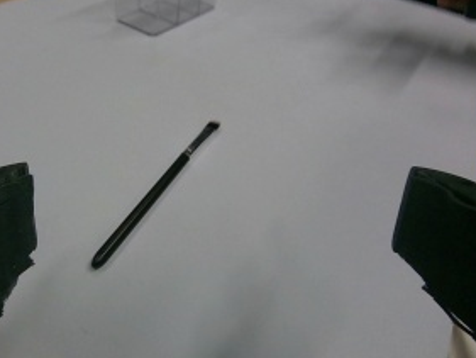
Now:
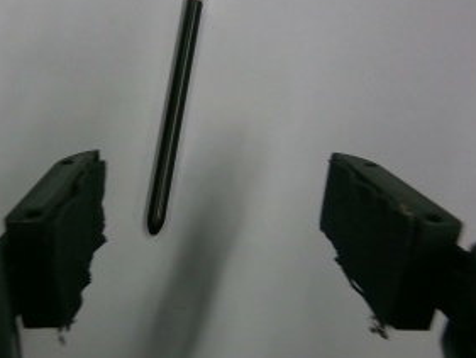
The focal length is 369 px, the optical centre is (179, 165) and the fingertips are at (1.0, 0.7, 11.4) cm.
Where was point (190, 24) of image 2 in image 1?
[175, 166]
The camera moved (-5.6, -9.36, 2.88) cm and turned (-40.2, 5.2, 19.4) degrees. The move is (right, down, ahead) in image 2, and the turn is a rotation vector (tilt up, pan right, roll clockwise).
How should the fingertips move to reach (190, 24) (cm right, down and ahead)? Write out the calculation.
Same point in image 1: (175, 166)
Lens distortion: small
With the camera's turn undone = (175, 166) rotated by (40.2, -5.2, -19.4) degrees = (81, -130)
Parallax in y = -130 - 24 = -154 px
Pixels from centre = -130 - 165 = -295 px
Depth = (focal length * move down - pixels from centre * move ahead) / parallax = (369 * (-9.36) - (-295) * 2.88) / (-154) = (-3453.84 - (-849.6)) / (-154) = -2604.24 / (-154) = 16.9 cm
Right of the camera = (x - centre x) * depth / focal length = (190 - 179) * 16.9 / 369 = 0.5 cm
Down from the camera = (y - centre y) * depth / focal length = (24 - 165) * 16.9 / 369 = -6.5 cm
From the fingertips = (right, down, depth) - fingertips = (0.5, -6.5, 16.9) - (1.0, 0.7, 11.4) = (-0.5, -7.2, 5.5) cm
Between the fingers? no
